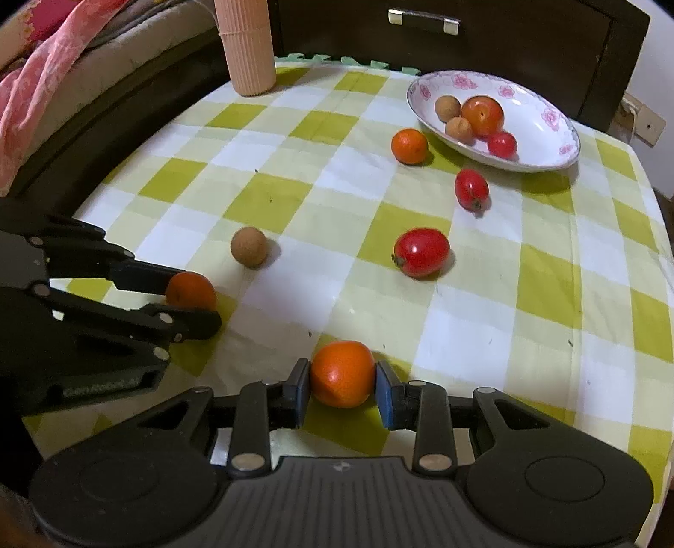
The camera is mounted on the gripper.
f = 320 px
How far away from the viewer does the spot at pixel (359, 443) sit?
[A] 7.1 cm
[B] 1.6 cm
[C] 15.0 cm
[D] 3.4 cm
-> [C]
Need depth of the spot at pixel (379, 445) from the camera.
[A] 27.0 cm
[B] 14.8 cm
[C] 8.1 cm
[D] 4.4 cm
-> [B]
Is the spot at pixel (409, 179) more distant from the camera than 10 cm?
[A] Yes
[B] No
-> [A]
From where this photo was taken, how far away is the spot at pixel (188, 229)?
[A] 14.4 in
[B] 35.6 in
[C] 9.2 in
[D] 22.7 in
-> [C]
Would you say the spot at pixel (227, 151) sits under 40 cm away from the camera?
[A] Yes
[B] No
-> [A]
